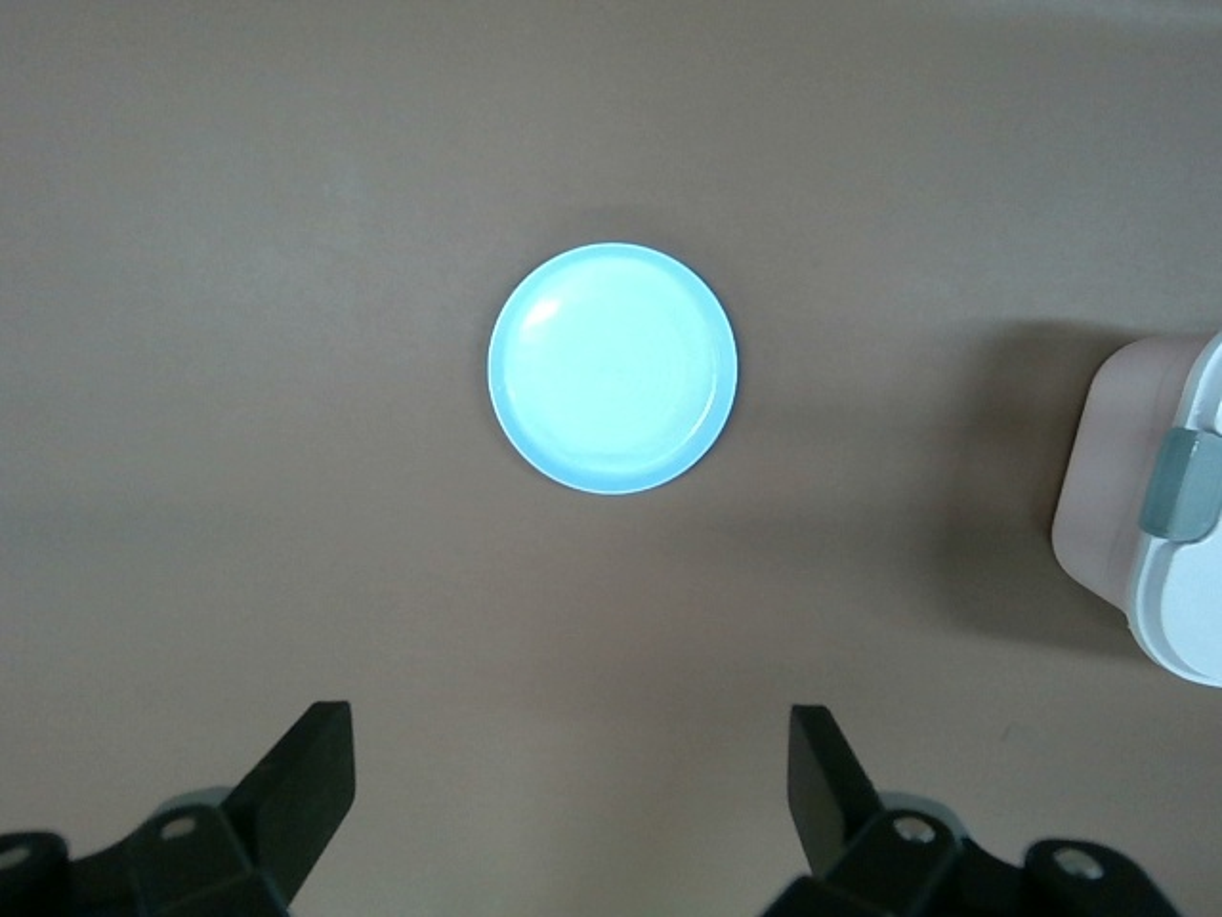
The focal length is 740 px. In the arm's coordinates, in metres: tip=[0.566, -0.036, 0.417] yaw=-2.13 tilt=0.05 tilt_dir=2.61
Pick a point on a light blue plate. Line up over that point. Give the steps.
Light blue plate: pixel (613, 358)
Spot straight below the gripper: (603, 474)
Gap right in the image ~ 0.010 m
Gap up in the image ~ 0.089 m
Image right, in the arm's axes = (cos(yaw), sin(yaw)) = (cos(-2.13), sin(-2.13)) = (-0.531, -0.848)
Image up, in the arm's axes = (-sin(yaw), cos(yaw)) = (0.848, -0.531)
Move = gap right * image right + gap up * image up = 0.010 * (-0.531, -0.848) + 0.089 * (0.848, -0.531) = (0.070, -0.056) m
New position = tip + move = (0.566, -0.036) + (0.070, -0.056) = (0.636, -0.092) m
Distance to move = sqrt(0.070**2 + (-0.056)**2) = 0.090 m
Already lined up (within 0.02 m)? 0.090 >= 0.02, so no
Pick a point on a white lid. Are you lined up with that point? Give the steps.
White lid: pixel (1177, 572)
Spot straight below the gripper: (603, 474)
Gap right in the image ~ 0.342 m
Gap up in the image ~ -0.045 m
Image right, in the arm's axes = (cos(yaw), sin(yaw)) = (cos(-2.13), sin(-2.13)) = (-0.531, -0.848)
Image up, in the arm's axes = (-sin(yaw), cos(yaw)) = (0.848, -0.531)
Move = gap right * image right + gap up * image up = 0.342 * (-0.531, -0.848) + (-0.045) * (0.848, -0.531) = (-0.220, -0.266) m
New position = tip + move = (0.566, -0.036) + (-0.220, -0.266) = (0.346, -0.302) m
Distance to move = sqrt((-0.220)**2 + (-0.266)**2) = 0.345 m
Lined up (within 0.02 m)? 0.345 >= 0.02, so no
